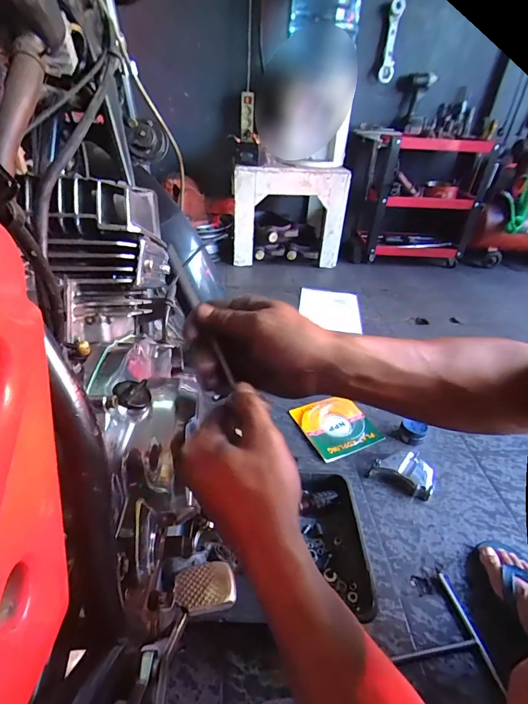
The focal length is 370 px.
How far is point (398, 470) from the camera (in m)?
0.792
